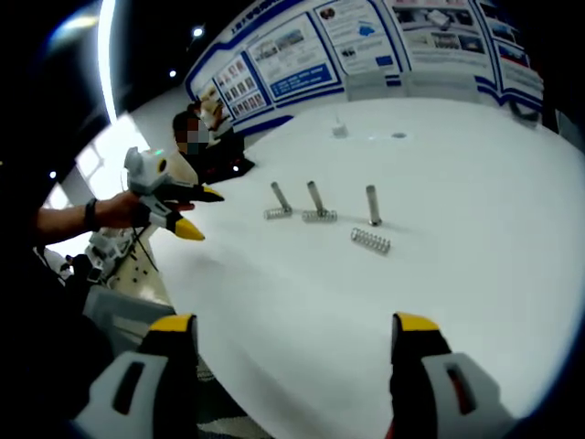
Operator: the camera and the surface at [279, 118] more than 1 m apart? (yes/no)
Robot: yes
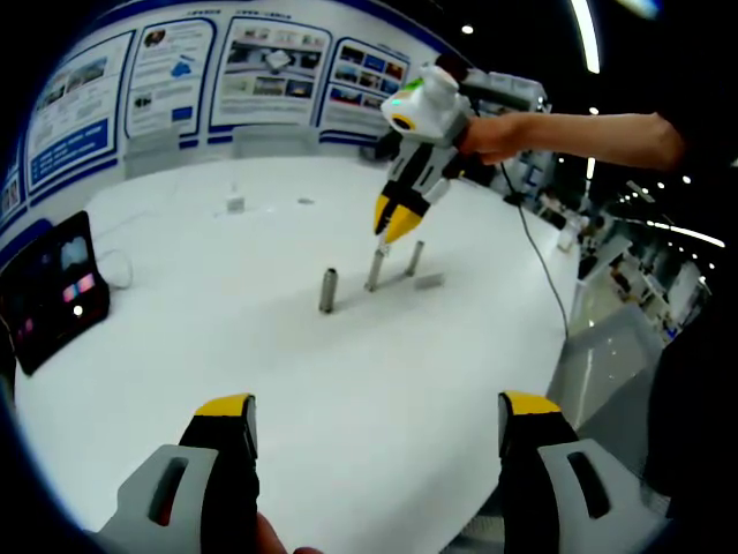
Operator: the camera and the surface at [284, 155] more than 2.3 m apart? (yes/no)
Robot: no
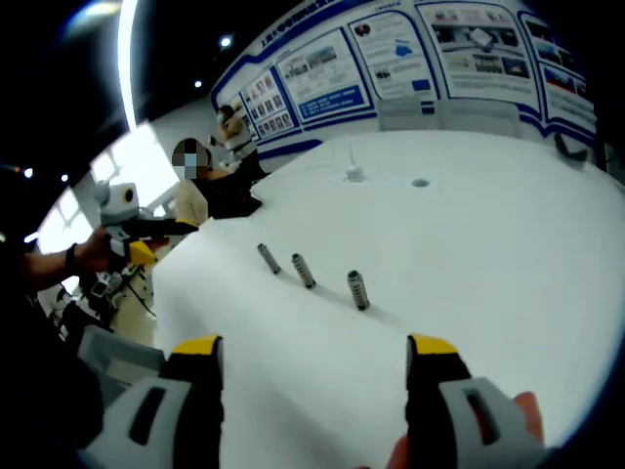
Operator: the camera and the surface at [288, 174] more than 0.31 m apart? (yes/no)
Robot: yes
